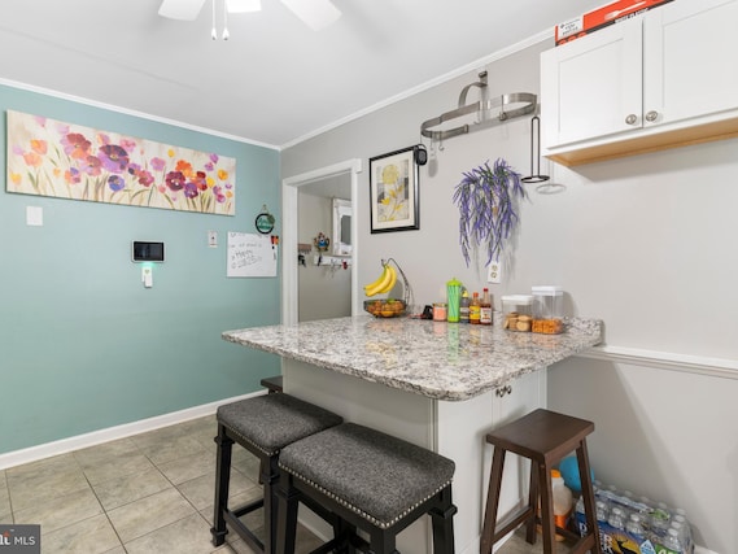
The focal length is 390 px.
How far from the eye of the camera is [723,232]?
5.02 ft

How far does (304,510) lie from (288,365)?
2.24 feet

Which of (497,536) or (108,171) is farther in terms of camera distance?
(108,171)

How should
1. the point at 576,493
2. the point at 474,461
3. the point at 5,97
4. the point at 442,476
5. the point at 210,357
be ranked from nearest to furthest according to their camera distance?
the point at 442,476, the point at 474,461, the point at 576,493, the point at 5,97, the point at 210,357

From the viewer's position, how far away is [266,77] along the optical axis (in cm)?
237

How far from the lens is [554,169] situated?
196 cm

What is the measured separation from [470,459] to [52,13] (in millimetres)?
2644

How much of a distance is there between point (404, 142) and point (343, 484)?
2.18m

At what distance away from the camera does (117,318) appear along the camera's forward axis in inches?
110

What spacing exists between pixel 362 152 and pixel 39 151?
6.91ft

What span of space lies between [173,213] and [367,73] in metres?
1.85

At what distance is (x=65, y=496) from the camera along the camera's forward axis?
208cm

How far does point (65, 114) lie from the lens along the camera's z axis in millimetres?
2566

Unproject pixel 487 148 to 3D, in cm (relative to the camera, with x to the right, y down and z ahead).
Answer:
(66, -72, 220)

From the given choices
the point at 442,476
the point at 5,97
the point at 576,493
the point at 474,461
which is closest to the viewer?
the point at 442,476

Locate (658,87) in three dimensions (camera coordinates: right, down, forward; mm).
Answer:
(1052, -689, 1425)

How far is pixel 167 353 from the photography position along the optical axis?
3.05 m

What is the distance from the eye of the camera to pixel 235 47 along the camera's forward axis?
2.04 metres

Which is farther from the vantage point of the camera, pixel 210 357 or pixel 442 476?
pixel 210 357

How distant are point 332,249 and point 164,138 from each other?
2085 mm

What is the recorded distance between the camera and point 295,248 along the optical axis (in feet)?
12.4

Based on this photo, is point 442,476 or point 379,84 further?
point 379,84

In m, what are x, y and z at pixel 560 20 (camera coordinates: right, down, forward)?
(0.91, -1.22, 1.86)
